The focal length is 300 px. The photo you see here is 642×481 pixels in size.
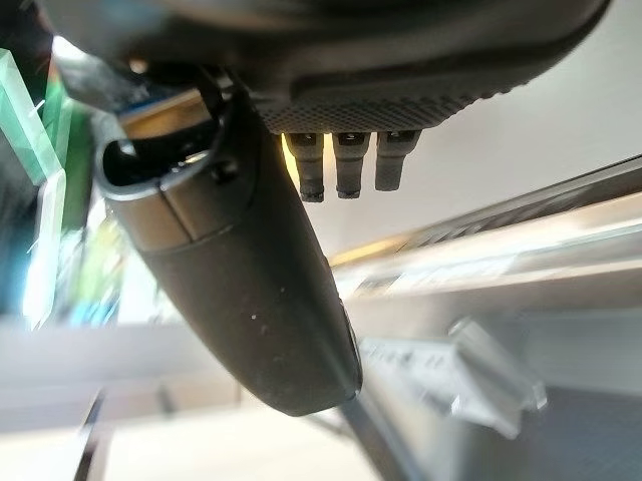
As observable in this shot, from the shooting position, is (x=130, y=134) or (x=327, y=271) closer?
(x=130, y=134)

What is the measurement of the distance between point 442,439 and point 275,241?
28.9 centimetres

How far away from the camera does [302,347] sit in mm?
85

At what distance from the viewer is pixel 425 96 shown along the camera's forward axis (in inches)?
2.41

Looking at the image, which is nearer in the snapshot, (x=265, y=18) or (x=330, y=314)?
(x=265, y=18)

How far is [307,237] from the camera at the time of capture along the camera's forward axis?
0.076 m

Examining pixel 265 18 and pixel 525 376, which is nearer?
pixel 265 18

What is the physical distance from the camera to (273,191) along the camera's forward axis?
63mm

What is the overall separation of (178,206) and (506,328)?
0.254 m

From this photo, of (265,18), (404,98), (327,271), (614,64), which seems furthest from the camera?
(614,64)

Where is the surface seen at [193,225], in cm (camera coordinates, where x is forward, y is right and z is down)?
(5.7, -2.4, -0.5)

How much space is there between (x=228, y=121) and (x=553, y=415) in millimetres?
267

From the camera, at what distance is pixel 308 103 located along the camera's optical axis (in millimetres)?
62

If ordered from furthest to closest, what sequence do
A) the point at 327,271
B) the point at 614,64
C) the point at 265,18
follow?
the point at 614,64
the point at 327,271
the point at 265,18

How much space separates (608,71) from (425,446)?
32.7 cm

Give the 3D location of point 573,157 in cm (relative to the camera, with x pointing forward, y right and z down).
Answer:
(21.8, 18.0, -6.7)

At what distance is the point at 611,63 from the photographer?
20.0 cm

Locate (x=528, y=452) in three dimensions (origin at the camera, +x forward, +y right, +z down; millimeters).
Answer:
(217, 148, 144)

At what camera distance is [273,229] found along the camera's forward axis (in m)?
0.064

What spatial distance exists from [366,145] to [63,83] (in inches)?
3.89

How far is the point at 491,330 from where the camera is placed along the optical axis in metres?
0.242

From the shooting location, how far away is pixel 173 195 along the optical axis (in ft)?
0.173

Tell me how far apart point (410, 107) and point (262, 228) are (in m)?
0.042
